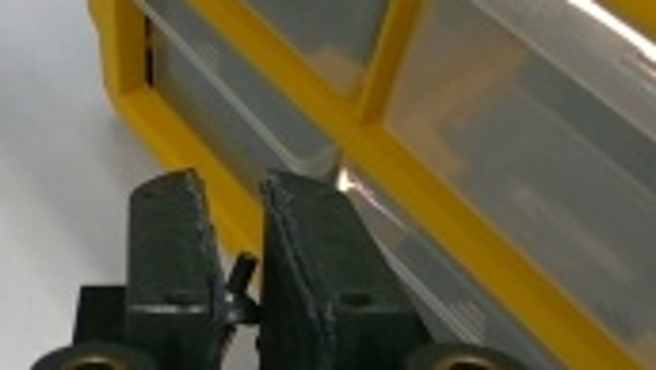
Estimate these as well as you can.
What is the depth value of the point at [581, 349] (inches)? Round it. 9 in
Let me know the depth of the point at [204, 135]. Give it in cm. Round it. 35 cm
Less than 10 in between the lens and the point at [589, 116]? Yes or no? yes
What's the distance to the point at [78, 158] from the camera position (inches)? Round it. 15 in
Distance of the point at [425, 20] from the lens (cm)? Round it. 22 cm
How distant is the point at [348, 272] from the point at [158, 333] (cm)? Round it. 2 cm
